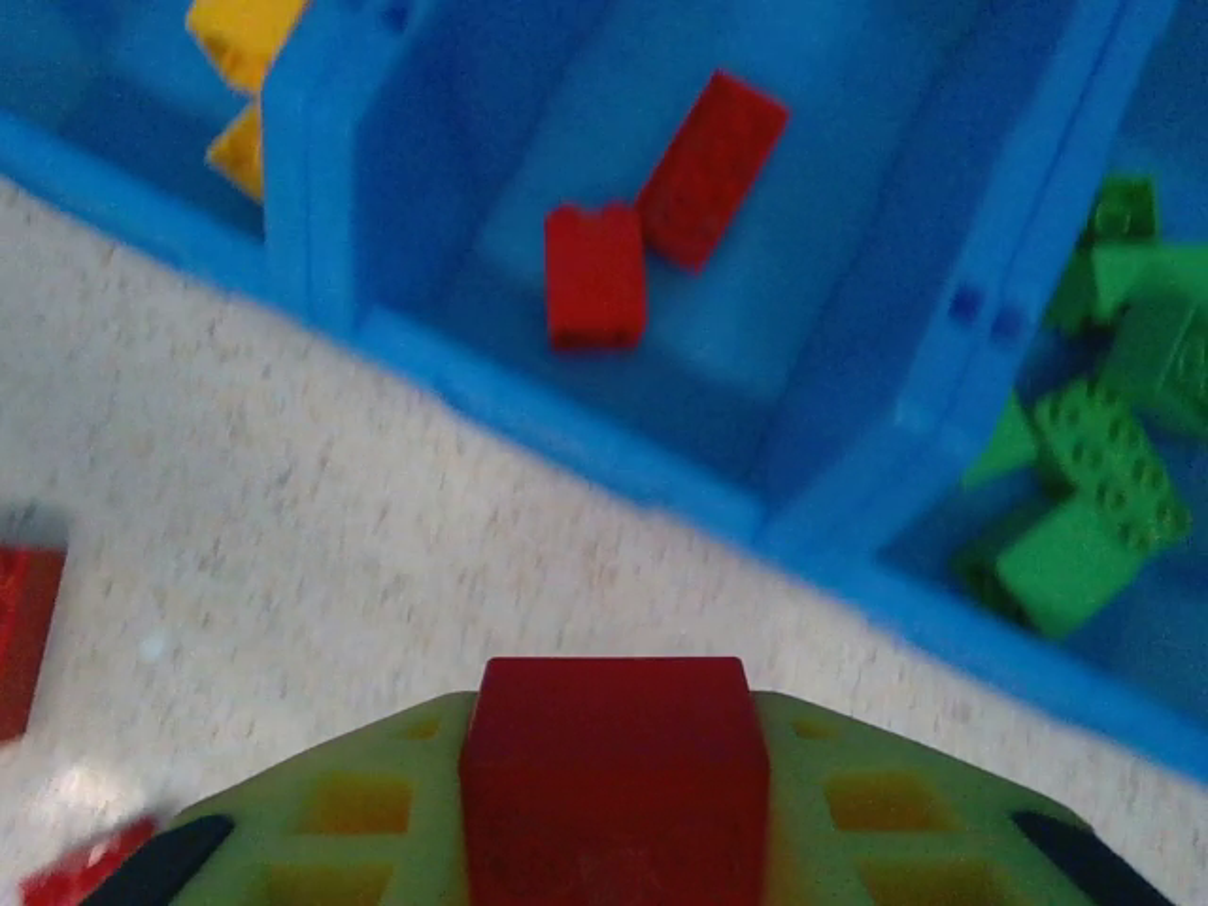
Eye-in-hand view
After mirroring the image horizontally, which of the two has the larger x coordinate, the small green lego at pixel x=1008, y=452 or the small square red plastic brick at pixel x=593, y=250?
the small square red plastic brick
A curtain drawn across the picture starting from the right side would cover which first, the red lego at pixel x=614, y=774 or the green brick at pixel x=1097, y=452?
the green brick
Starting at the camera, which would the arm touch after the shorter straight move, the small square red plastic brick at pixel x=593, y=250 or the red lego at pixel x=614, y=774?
the red lego
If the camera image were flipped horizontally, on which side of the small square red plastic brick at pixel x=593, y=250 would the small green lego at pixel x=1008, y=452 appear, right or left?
left
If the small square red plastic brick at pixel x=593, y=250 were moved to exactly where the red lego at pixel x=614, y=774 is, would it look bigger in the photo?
yes
